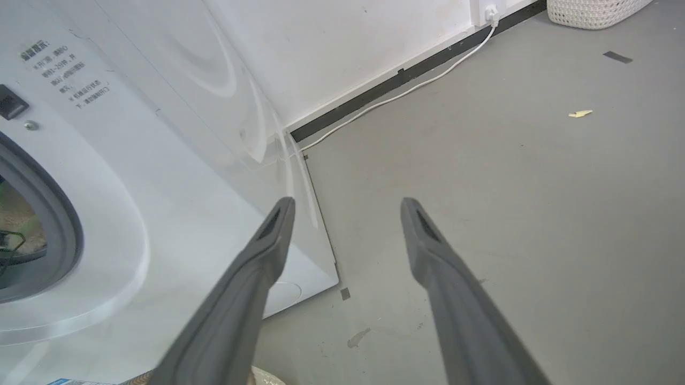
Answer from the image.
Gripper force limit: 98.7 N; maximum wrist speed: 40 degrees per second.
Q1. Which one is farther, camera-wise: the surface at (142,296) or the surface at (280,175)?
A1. The surface at (280,175) is more distant.

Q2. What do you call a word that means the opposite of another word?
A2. An antonym

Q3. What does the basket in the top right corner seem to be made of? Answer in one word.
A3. Plastic

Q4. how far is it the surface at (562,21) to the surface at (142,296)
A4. Estimated: 118.0 centimetres.

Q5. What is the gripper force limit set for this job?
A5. 98.7 N

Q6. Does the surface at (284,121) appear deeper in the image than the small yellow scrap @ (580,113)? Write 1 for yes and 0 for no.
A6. 1

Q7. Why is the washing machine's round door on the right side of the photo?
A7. The round door is actually at the left edge of the photo.

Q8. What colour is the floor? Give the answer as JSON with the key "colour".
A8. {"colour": "grey"}

